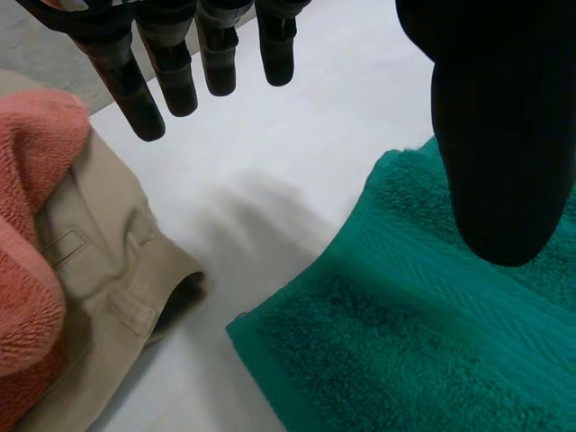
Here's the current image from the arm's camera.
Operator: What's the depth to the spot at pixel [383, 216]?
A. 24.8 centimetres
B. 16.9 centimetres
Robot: B
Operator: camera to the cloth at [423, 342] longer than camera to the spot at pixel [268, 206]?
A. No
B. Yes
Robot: A
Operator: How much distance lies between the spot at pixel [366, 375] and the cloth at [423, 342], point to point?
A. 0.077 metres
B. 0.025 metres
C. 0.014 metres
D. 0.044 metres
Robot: B
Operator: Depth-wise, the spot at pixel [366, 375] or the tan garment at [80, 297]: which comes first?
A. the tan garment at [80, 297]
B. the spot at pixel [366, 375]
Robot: B
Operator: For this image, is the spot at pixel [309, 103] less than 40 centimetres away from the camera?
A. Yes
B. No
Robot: A
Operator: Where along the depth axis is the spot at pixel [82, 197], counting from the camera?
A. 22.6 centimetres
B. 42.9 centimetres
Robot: A
